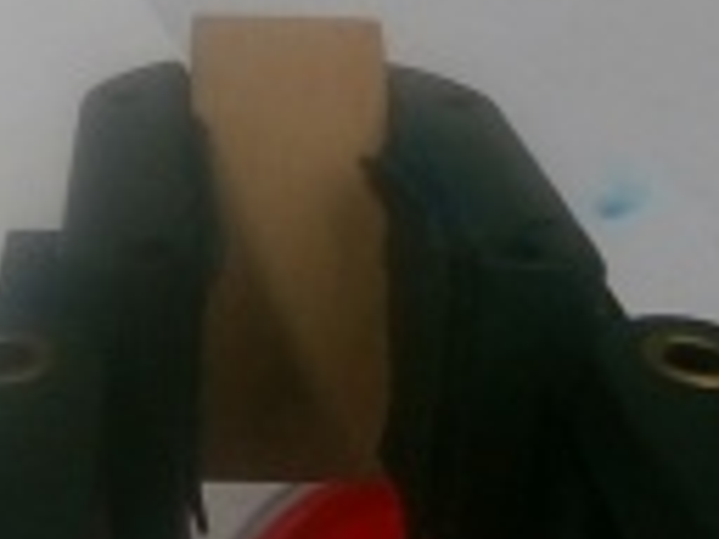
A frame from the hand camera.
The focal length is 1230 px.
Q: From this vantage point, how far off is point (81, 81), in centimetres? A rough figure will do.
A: Its depth is about 23 cm.
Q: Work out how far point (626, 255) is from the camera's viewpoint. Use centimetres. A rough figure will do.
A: Approximately 25 cm.
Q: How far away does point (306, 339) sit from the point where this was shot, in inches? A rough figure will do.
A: I'd say 4 in.
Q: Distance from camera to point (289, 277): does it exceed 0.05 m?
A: Yes
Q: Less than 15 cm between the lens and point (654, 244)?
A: No
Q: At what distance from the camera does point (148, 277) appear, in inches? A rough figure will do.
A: Depth: 3 in.
